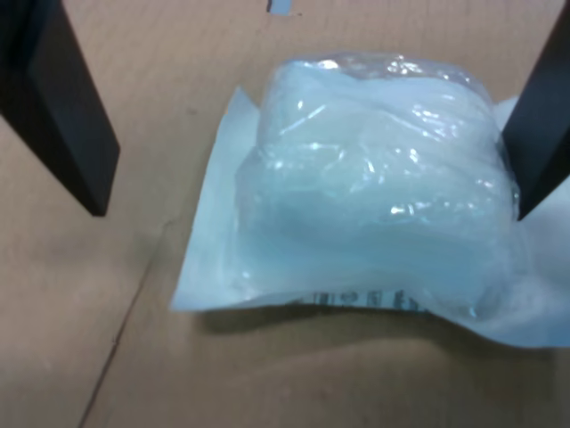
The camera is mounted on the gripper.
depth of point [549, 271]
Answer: 0.114 m.
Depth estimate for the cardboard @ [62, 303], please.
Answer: 0.125 m.
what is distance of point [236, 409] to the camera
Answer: 0.108 m.
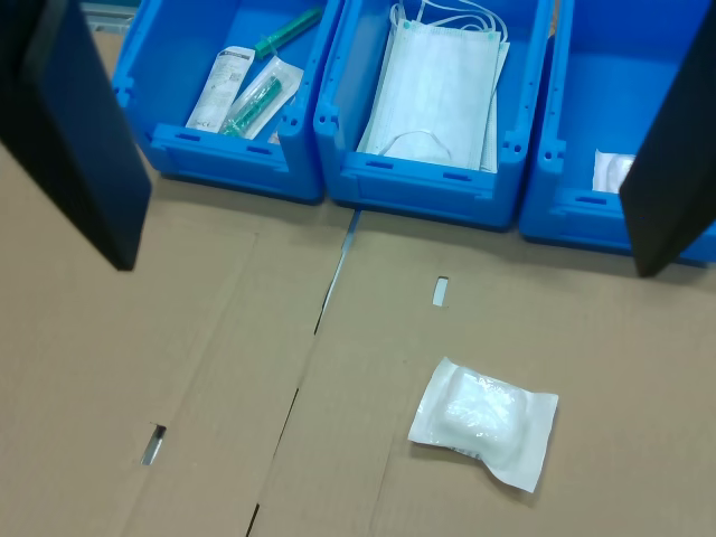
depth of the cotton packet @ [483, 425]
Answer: 0.432 m.
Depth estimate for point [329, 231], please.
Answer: 0.567 m.
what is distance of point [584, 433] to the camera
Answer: 0.458 m.
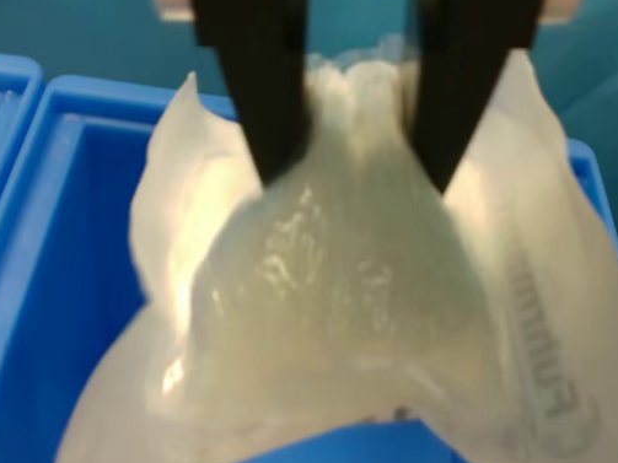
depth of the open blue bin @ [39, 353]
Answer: 0.183 m.
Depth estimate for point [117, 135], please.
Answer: 0.210 m.
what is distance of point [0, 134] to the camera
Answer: 0.197 m.
